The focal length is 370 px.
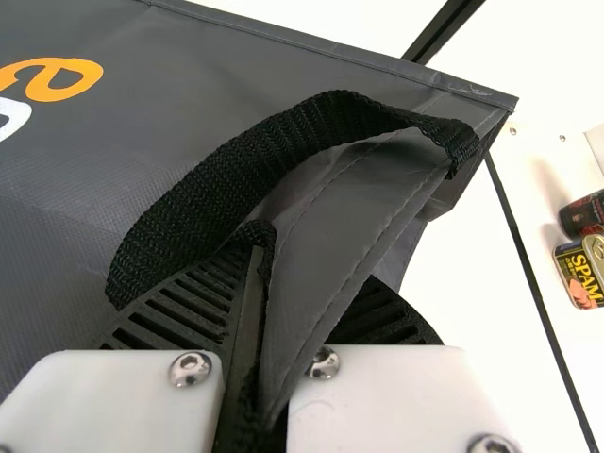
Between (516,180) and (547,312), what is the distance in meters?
0.195

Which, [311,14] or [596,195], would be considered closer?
[311,14]

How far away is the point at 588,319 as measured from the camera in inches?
19.80

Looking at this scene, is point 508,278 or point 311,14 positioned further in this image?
point 508,278

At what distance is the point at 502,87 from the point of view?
20.07 inches

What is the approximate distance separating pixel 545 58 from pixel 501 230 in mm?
228

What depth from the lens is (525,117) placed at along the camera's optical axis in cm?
59.7

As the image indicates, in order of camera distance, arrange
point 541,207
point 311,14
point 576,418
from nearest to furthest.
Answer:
point 311,14
point 576,418
point 541,207

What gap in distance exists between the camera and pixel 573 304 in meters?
0.503

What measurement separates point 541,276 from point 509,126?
0.805 ft

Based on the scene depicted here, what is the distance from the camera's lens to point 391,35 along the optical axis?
1.279ft

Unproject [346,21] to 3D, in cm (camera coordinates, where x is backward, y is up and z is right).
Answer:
(-36.3, 19.8, 4.4)

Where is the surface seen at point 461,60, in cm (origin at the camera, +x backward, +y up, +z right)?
(-44.3, 19.4, 19.3)

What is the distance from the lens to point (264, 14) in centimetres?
34.1

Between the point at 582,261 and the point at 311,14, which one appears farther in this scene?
the point at 582,261

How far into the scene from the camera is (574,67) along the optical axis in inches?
19.46

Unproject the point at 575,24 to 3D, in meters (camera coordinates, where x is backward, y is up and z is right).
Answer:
(-0.421, 0.227, 0.315)

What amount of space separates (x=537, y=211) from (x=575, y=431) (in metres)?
0.287

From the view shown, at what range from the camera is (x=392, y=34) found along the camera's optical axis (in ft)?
1.275

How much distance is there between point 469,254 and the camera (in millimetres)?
460

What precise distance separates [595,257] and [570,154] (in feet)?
0.821

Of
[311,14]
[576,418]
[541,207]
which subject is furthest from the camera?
[541,207]

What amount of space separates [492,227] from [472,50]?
0.743ft
